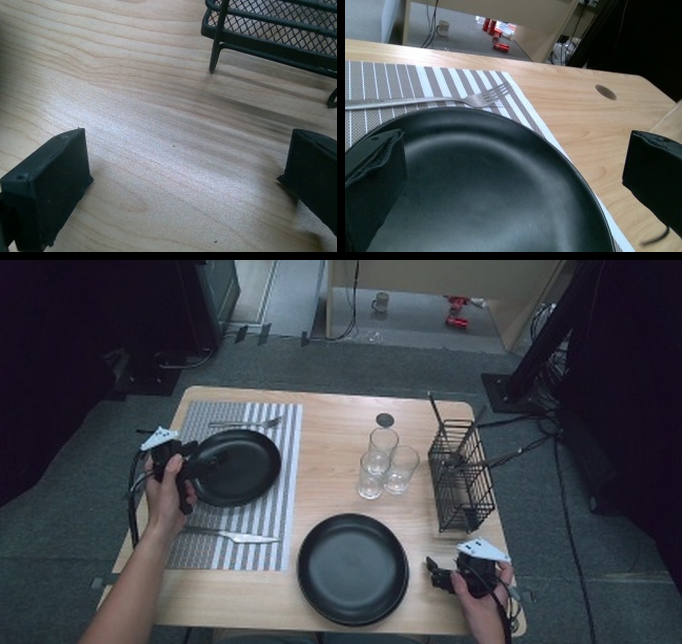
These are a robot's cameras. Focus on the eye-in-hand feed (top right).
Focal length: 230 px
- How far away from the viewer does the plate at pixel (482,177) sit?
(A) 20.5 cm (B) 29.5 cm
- A
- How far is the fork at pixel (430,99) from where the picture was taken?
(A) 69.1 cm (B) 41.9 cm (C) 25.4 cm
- C
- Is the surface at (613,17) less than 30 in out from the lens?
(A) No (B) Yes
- A
